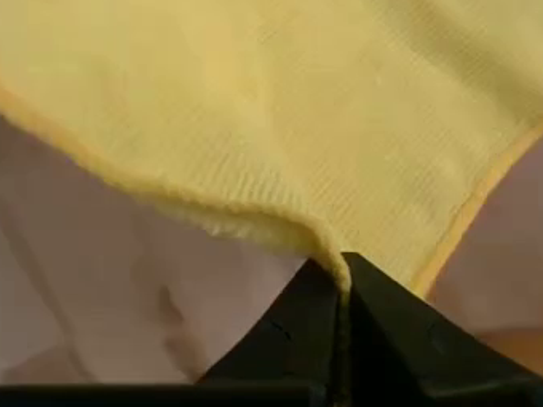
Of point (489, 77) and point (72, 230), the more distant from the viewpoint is point (72, 230).
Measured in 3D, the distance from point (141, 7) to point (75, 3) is 22 mm.
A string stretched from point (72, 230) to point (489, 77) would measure 157 mm.
